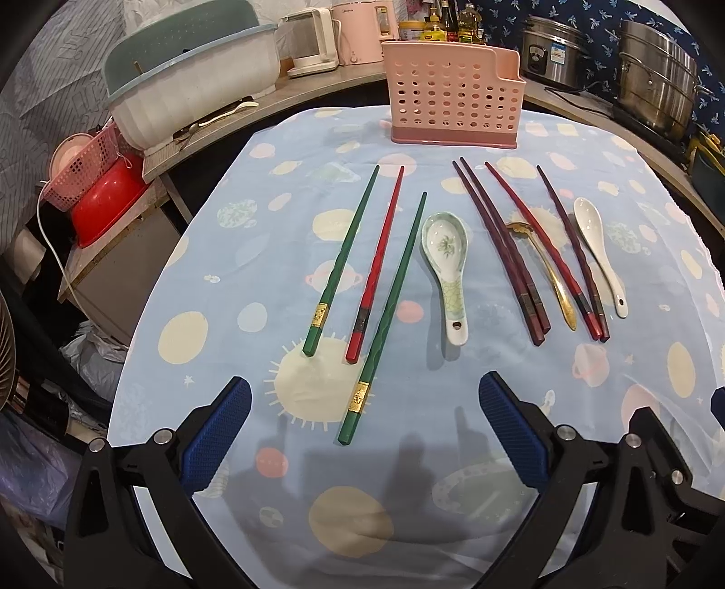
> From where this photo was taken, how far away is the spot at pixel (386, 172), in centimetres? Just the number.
30.3
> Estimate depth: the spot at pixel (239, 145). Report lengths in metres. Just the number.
0.453
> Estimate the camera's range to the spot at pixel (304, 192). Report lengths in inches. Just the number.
11.8
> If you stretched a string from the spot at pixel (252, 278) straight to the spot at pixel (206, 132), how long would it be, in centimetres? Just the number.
37.7
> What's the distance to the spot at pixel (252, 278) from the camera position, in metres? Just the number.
0.235
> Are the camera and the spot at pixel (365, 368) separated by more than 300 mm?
no
